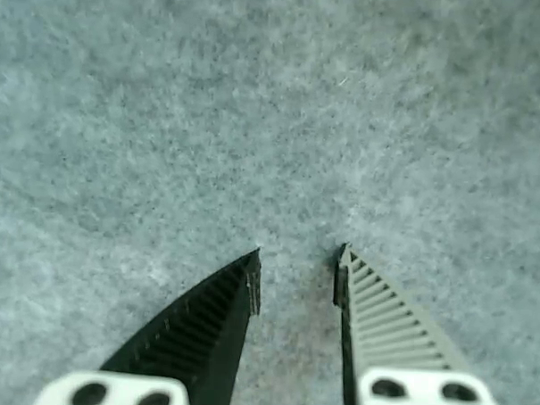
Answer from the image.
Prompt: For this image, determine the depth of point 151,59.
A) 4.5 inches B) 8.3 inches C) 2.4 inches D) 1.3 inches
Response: A

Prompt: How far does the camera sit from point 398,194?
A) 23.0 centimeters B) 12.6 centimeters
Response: B

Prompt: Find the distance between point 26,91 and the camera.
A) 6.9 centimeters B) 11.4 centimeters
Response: B

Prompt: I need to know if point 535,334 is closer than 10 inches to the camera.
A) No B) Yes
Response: B

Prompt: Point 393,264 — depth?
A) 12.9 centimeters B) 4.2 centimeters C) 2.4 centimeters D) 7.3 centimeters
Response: A

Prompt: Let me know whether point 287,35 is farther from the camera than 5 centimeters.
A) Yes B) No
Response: A

